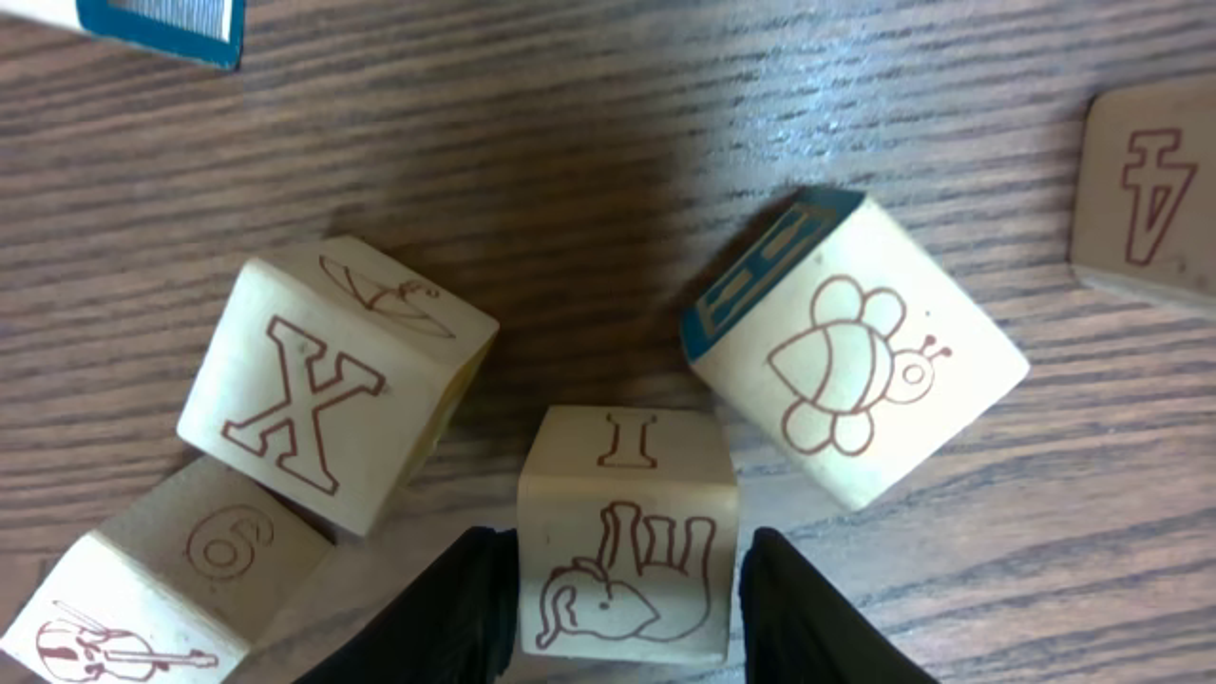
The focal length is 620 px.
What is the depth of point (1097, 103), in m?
0.09
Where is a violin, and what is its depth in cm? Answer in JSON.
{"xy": [132, 599], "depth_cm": 9.4}
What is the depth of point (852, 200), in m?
0.08
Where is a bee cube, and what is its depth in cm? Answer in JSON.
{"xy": [857, 352], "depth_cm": 7.6}
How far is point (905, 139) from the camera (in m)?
0.10
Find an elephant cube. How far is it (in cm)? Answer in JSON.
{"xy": [627, 542], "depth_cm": 8.9}
